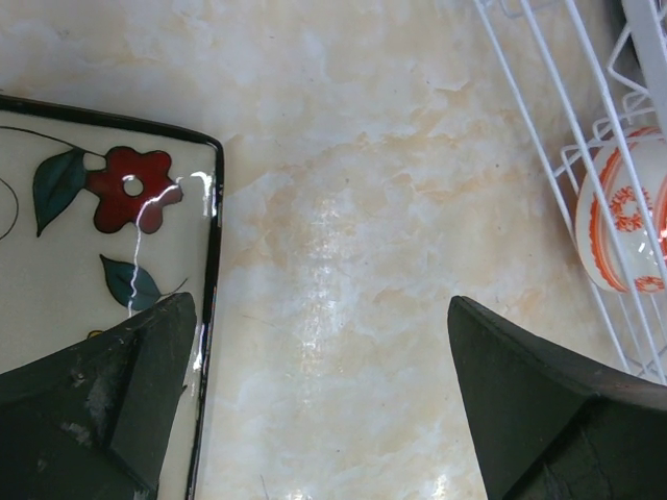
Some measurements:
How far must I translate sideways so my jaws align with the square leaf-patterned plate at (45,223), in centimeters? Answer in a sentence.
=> Taken left-right from the claw, the square leaf-patterned plate at (45,223) is located 12cm to the left.
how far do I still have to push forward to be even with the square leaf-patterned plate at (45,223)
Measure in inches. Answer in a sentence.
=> The gripper's remaining advance to be level with the square leaf-patterned plate at (45,223) is 2in.
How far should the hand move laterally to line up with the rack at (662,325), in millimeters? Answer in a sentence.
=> For the fingers to line up with the rack at (662,325), the hand should shift 295mm to the right.
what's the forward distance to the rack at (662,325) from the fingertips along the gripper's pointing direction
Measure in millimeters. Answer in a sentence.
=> The fingertips would come level with the rack at (662,325) after a forward move of 116mm.
